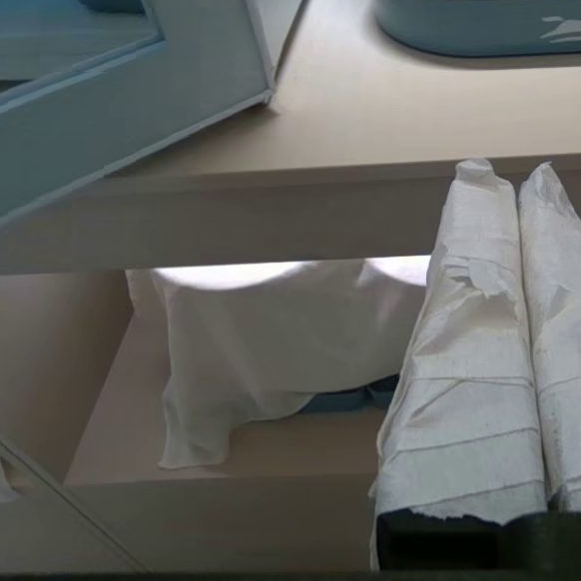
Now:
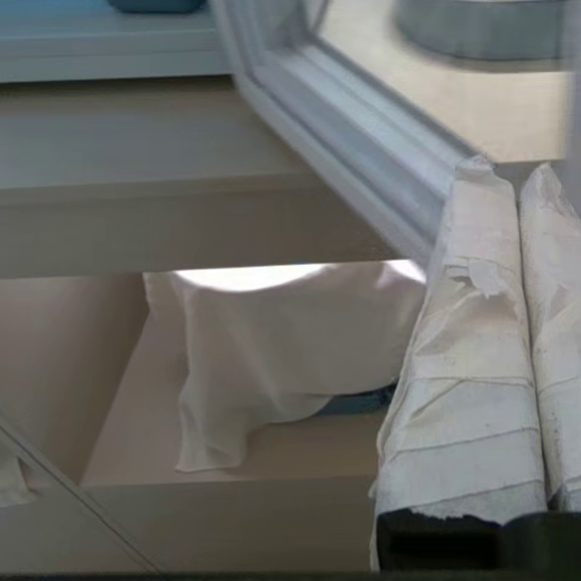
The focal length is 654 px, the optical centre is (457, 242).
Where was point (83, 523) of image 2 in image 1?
[67, 521]
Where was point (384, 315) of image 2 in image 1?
[365, 313]
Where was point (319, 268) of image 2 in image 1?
[299, 265]
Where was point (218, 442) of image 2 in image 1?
[201, 440]
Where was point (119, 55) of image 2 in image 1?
[91, 53]
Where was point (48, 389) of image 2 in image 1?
[30, 387]
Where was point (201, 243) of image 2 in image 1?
[173, 240]
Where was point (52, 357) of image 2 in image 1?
[34, 355]
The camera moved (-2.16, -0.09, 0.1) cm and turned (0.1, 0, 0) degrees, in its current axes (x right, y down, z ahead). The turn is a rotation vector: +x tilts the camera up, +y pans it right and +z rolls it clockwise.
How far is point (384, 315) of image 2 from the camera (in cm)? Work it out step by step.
Same point in image 1: (365, 313)
Lens distortion: small
With the camera's turn undone = (365, 313) rotated by (-0.1, 0, 0) degrees = (365, 314)
Shift in x = 365 − 384 = -19 px
Pixels from centre = 365 − 457 = -92 px
Depth = (focal length × move right − pixels from centre × move ahead) / shift = (654 × (-2.16) − (-92) × 0.1) / (-19) = (-1412.64 − (-9.2)) / (-19) = -1403.44 / (-19) = 73.9 cm
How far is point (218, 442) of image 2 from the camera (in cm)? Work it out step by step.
Same point in image 1: (201, 440)
Lens distortion: small
With the camera's turn undone = (201, 440) rotated by (-0.1, 0, 0) degrees = (201, 441)
Shift in x = 201 − 218 = -17 px
Pixels from centre = 201 − 457 = -256 px
Depth = (focal length × move right − pixels from centre × move ahead) / shift = (654 × (-2.16) − (-256) × 0.1) / (-17) = (-1412.64 − (-25.6)) / (-17) = -1387.04 / (-17) = 81.6 cm
